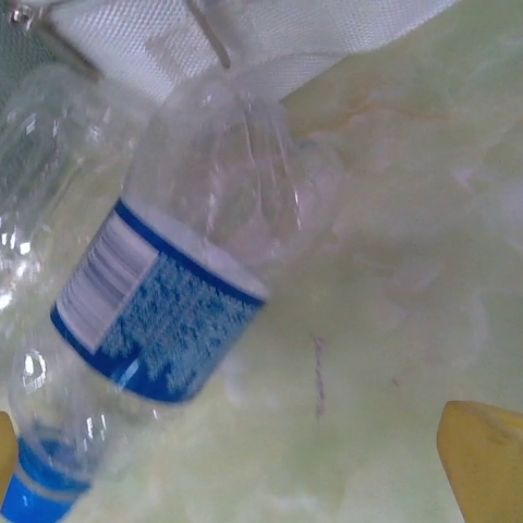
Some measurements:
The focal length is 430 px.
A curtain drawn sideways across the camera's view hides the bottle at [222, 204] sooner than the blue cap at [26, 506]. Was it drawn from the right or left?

right

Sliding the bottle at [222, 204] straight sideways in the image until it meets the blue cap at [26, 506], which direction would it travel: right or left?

left

